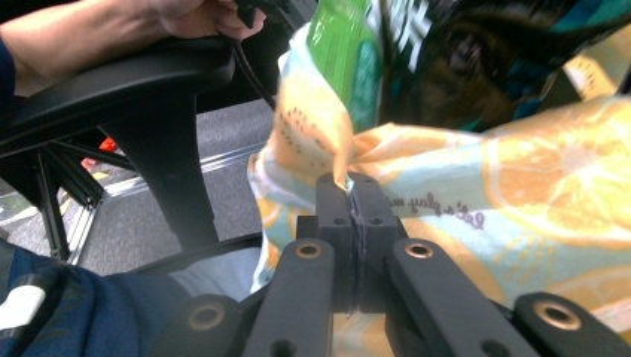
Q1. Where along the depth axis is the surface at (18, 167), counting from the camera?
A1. 1.090 m.

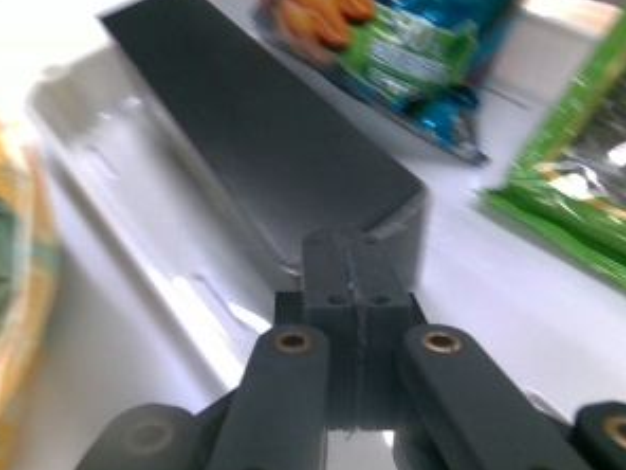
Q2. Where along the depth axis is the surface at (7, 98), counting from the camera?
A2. 0.289 m.

